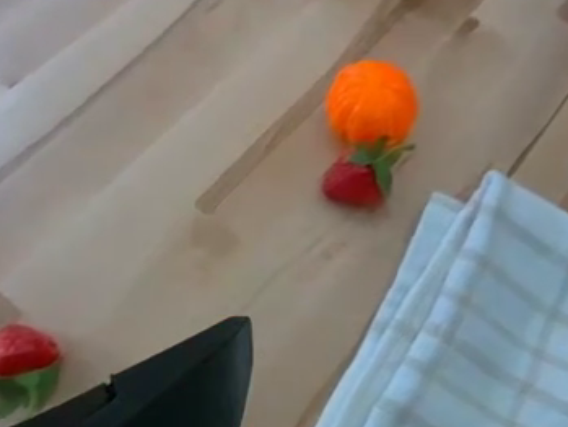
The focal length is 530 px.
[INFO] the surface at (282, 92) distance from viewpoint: 336 mm
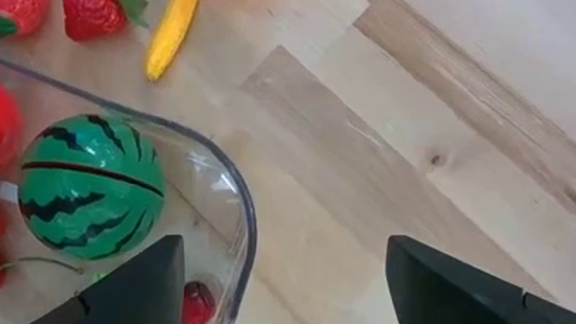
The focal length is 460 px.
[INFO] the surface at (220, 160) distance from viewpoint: 231 mm
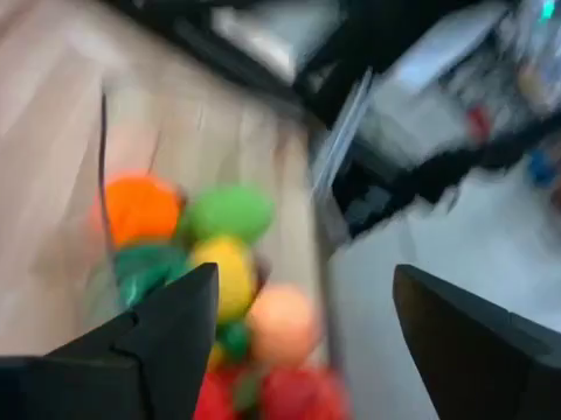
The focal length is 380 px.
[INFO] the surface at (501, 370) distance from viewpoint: 64 mm
